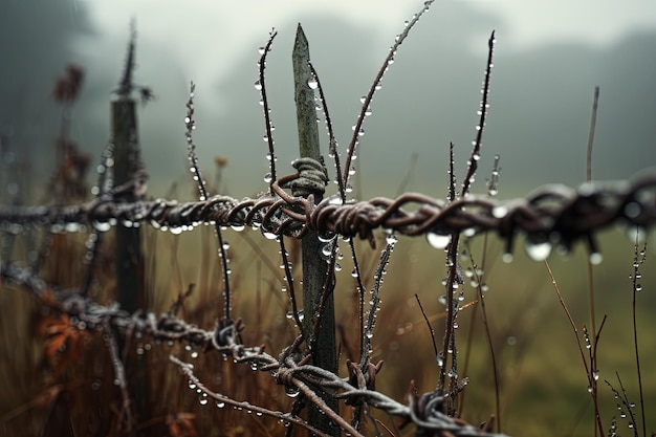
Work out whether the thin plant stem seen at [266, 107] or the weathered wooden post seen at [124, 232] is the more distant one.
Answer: The weathered wooden post.
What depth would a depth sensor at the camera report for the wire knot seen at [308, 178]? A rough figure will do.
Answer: 110 cm.
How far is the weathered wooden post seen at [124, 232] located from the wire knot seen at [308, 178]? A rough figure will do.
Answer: 87 cm.
